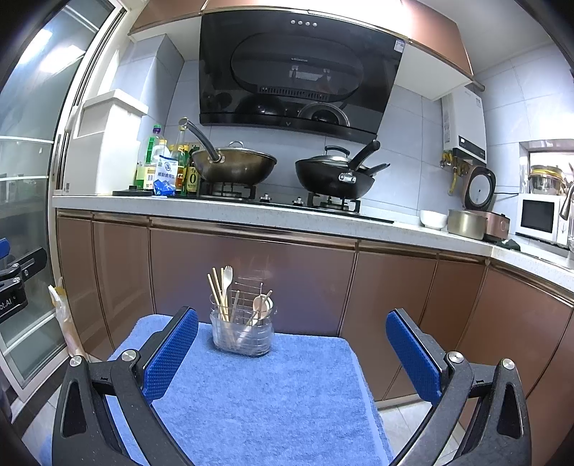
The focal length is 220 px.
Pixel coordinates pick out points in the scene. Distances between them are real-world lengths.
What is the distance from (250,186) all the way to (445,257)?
73.5 centimetres

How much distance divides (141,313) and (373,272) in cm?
72.4

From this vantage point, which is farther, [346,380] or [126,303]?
[126,303]

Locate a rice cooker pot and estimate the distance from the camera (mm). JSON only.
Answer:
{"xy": [466, 222], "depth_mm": 806}

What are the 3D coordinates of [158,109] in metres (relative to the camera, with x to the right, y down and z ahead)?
(-0.684, -0.690, 0.814)

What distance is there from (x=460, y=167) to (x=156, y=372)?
1.531 meters

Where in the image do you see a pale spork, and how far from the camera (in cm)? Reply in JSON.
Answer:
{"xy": [227, 278], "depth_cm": 49.8}

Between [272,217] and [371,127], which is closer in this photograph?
[272,217]

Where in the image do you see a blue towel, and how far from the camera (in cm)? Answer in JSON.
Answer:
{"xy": [258, 402], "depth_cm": 34.0}

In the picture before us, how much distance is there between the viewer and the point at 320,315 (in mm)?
594

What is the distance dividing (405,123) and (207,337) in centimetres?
138.6

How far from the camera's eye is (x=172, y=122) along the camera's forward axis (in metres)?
0.952

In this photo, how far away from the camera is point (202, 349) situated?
0.463m

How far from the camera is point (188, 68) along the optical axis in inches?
34.63

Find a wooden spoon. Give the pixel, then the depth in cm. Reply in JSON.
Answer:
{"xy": [259, 307], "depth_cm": 45.1}

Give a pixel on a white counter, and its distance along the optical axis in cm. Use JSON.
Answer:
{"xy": [287, 215], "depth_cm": 52.1}

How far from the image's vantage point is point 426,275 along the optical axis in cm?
59.4

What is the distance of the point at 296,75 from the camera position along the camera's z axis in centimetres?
66.4

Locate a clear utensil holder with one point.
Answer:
(241, 333)

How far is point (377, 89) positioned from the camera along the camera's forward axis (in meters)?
0.751

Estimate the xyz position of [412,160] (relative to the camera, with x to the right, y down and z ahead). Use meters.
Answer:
(0.688, -0.482, 1.067)

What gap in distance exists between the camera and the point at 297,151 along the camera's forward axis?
103.7cm

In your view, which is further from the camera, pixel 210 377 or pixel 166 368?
pixel 210 377
